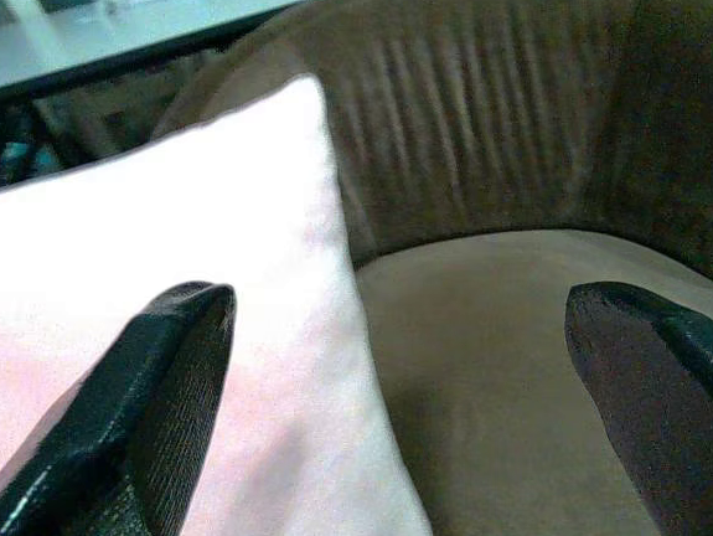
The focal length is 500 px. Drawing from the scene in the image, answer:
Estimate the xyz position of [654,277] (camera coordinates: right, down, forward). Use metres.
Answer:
(0.383, 0.012, 0.644)

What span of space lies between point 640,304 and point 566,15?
0.696 metres

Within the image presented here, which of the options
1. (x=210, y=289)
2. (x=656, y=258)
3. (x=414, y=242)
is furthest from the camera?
(x=414, y=242)

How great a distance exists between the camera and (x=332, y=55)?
690 millimetres

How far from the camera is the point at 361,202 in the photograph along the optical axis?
2.424 feet

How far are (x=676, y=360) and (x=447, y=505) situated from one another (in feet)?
1.479

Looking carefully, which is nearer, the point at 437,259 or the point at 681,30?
the point at 681,30

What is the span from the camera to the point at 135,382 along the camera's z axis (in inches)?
2.56

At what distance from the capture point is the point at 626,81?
0.628 m

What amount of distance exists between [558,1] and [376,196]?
351mm

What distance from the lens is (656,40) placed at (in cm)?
60.1

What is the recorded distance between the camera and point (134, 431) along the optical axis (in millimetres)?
61

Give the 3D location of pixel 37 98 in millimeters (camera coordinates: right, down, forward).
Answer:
(-473, -251, 748)

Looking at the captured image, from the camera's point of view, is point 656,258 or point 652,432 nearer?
point 652,432

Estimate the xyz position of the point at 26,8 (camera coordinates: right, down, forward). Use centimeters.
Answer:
(-81.7, -64.4, 125.1)

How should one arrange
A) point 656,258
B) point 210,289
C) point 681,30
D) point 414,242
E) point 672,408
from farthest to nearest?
1. point 414,242
2. point 656,258
3. point 681,30
4. point 210,289
5. point 672,408

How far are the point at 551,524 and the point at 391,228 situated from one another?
1.464 feet

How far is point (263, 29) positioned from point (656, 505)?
29.88 inches

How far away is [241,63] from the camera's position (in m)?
0.671

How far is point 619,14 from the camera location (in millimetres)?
624

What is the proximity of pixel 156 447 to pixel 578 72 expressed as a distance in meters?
0.724

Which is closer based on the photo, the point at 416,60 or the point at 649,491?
the point at 649,491

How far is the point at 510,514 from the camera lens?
0.451m
